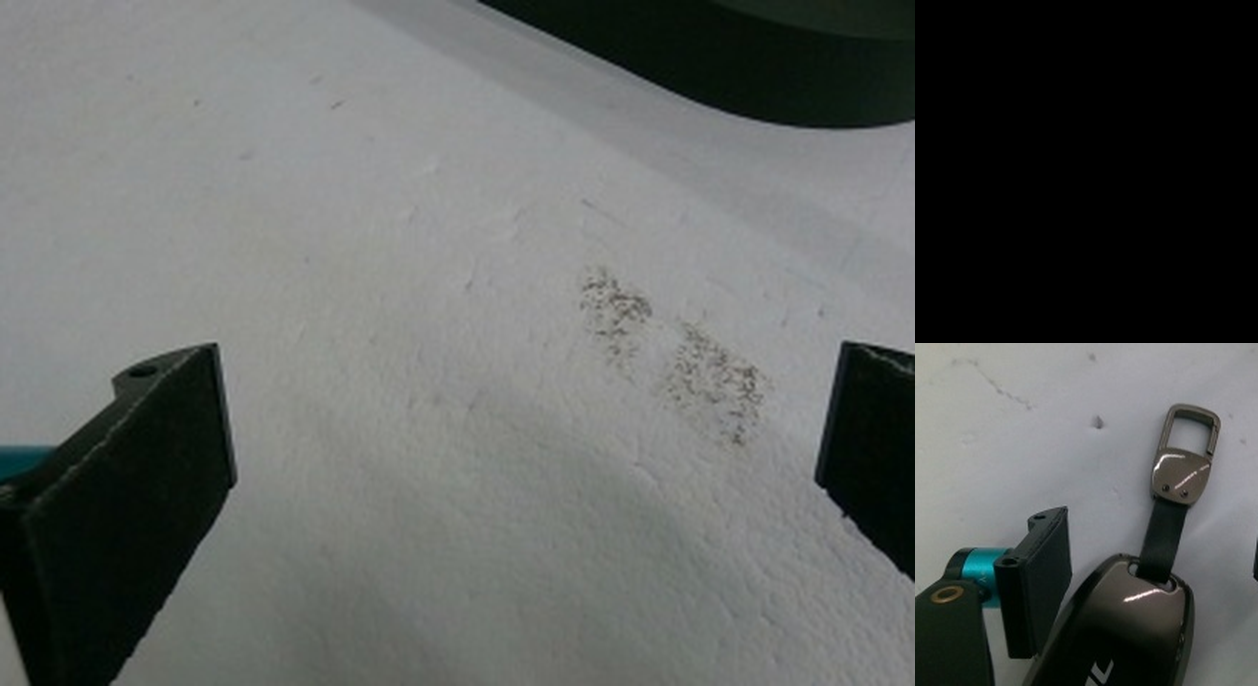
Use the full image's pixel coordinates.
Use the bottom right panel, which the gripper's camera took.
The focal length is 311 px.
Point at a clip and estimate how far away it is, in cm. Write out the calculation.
Location: (1195, 429)
Opposite edges: (1159, 447), (1211, 460)
Apparent size = √((1211 - 1159)² + (460 - 447)²) = 54 px
Actual size ≈ 2.0 cm
Depth = focal length · actual size / apparent size = 311 · 2.0 / 54 = 11.5 cm
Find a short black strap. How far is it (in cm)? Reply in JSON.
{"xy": [1167, 536], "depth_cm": 10.8}
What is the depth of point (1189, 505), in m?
0.11
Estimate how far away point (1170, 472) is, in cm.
11.4
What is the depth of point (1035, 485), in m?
0.12
